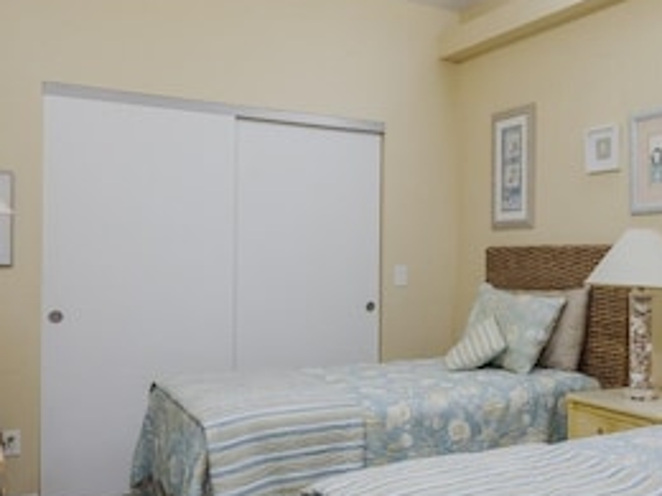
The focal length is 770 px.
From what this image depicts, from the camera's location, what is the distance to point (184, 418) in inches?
117

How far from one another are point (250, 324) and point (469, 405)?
1.57m

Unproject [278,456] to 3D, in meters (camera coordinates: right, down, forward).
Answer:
(-0.16, 0.73, 2.78)

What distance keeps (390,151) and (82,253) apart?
1.77m

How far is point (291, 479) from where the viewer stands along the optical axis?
2795 mm

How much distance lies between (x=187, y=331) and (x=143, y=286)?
32 centimetres

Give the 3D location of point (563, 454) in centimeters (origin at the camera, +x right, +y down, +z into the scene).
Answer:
(62, 54, 196)

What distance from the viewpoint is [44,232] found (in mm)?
3889

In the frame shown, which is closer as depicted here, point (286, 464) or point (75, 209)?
point (286, 464)

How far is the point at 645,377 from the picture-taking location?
302 centimetres

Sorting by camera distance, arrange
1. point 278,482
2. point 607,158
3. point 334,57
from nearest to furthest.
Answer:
point 278,482, point 607,158, point 334,57

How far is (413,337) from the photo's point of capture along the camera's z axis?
4702mm

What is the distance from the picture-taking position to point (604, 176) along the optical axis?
3.61m

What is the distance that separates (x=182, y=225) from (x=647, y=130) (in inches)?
93.0

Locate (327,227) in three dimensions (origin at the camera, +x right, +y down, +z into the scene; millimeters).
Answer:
(4, -118, 4486)

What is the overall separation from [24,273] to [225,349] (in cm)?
101

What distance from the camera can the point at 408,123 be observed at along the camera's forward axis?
4.67 m

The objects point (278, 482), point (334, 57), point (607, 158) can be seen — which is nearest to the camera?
point (278, 482)

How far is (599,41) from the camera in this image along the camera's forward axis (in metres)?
3.65

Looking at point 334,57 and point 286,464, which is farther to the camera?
point 334,57

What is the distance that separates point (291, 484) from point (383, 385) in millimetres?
622

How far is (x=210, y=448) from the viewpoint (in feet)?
8.85

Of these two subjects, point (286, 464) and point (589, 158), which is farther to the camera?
point (589, 158)
